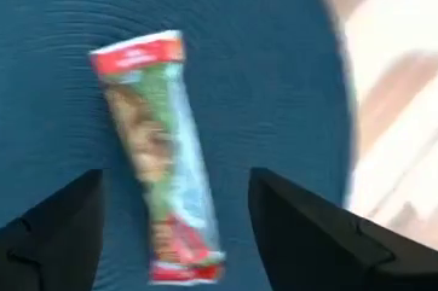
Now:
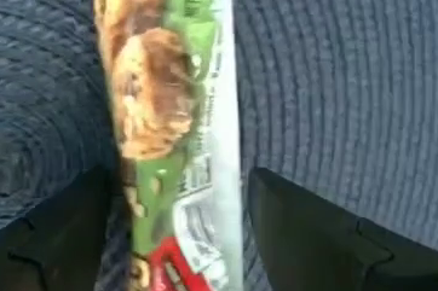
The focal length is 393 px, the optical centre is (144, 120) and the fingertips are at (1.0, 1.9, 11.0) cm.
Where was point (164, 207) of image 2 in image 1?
[166, 198]
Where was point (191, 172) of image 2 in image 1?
[176, 178]
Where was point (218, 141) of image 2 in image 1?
[188, 162]
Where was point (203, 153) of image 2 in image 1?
[182, 168]
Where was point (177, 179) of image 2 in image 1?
[170, 184]
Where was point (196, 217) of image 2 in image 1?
[186, 200]
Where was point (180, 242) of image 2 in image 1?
[179, 213]
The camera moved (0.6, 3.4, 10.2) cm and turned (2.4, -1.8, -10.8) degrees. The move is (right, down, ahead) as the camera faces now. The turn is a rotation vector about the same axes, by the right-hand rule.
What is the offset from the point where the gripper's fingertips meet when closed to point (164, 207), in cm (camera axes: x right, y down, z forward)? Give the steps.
Same point in image 1: (166, 198)
Lens distortion: too large to triangulate
Depth ~ 9.4 cm
Right of the camera = (x - centre x) * depth / focal length = (164 - 144) * 9.4 / 393 = 0.5 cm
Down from the camera = (y - centre y) * depth / focal length = (207 - 120) * 9.4 / 393 = 2.1 cm
Offset = (right, down, depth) - fingertips = (0.5, 2.1, 9.4) - (1.0, 1.9, 11.0) = (-0.5, 0.2, -1.6) cm
Is that point where the fingertips would close? yes
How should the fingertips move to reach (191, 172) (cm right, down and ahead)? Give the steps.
Same point in image 1: (176, 178)
Lens distortion: too large to triangulate
Depth ~ 9.3 cm
Right of the camera = (x - centre x) * depth / focal length = (191 - 144) * 9.3 / 393 = 1.1 cm
Down from the camera = (y - centre y) * depth / focal length = (172 - 120) * 9.3 / 393 = 1.2 cm
Offset = (right, down, depth) - fingertips = (1.1, 1.2, 9.3) - (1.0, 1.9, 11.0) = (0.1, -0.7, -1.7) cm
Is that point where the fingertips would close? maybe
